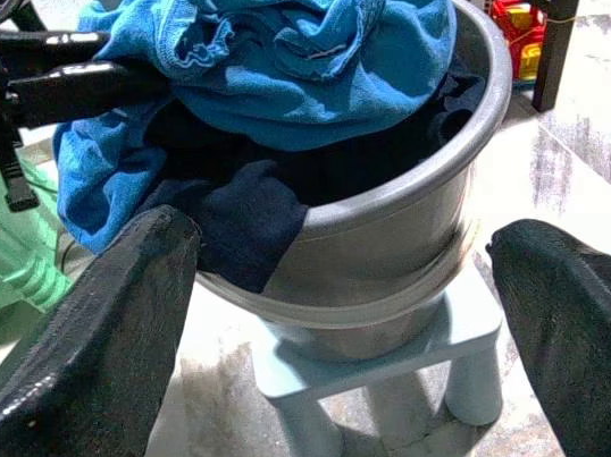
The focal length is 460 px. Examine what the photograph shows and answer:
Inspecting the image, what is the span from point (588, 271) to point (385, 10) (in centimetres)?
22.6

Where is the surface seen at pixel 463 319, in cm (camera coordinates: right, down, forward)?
(18.3, 10.5, 52.3)

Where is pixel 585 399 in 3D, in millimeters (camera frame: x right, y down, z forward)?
(44, 27, 70)

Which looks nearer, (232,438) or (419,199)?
(419,199)

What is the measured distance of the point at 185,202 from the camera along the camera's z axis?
264 mm

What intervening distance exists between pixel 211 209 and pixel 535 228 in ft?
0.62

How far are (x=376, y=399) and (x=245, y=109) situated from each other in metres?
0.62

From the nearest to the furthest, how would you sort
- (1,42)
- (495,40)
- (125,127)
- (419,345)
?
1. (1,42)
2. (125,127)
3. (495,40)
4. (419,345)

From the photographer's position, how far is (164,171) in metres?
0.28

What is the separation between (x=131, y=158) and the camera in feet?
0.93

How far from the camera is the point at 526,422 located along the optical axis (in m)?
0.68

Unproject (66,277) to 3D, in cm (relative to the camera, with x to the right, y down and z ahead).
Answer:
(-55.8, 11.4, 106.4)

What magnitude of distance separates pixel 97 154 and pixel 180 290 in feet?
0.74

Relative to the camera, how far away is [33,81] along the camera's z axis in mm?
219

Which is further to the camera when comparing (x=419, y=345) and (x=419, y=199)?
(x=419, y=345)

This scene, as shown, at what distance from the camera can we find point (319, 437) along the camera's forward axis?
0.64 meters

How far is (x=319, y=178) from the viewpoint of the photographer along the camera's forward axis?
0.29 m

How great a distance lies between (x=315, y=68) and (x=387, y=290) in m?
0.18

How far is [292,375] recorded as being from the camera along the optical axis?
1.790 ft

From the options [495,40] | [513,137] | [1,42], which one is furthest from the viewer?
[513,137]

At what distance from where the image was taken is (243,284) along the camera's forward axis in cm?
25.5

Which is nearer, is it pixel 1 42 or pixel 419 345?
pixel 1 42

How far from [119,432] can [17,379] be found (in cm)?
1.8
